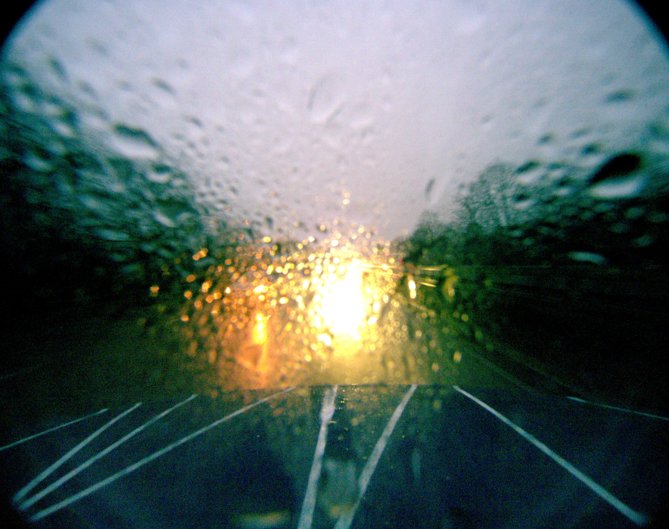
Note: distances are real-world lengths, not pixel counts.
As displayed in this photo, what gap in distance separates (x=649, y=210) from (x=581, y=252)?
19.3 ft

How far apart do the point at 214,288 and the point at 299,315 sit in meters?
15.3

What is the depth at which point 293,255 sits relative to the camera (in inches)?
2121

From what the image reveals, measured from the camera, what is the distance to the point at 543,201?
2513 cm

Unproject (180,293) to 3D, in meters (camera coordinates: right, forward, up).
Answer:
(-11.83, 17.87, -1.98)

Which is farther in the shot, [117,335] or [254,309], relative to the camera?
[254,309]

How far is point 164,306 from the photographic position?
484 inches

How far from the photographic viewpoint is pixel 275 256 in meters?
51.5

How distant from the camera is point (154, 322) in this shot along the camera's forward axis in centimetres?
814

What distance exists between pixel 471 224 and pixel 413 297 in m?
33.2

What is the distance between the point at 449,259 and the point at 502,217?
13.2 metres

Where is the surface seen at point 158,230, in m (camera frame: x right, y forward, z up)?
(-15.10, 19.96, 3.14)

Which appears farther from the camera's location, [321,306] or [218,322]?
[321,306]

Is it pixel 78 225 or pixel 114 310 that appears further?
pixel 78 225

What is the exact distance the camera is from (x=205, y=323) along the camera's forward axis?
24.9ft

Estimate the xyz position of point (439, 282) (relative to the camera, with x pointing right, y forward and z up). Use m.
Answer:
(4.15, 9.43, -0.62)

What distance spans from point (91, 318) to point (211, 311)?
4.43m

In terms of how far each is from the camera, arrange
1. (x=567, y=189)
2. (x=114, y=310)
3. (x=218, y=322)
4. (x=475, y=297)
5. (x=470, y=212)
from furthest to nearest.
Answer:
(x=470, y=212) → (x=567, y=189) → (x=114, y=310) → (x=218, y=322) → (x=475, y=297)

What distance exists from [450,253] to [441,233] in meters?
16.2

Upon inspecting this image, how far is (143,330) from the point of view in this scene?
7006mm

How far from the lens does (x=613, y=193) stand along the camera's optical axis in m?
17.7

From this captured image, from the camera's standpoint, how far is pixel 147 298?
15.3m

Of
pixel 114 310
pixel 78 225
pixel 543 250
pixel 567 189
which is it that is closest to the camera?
pixel 114 310
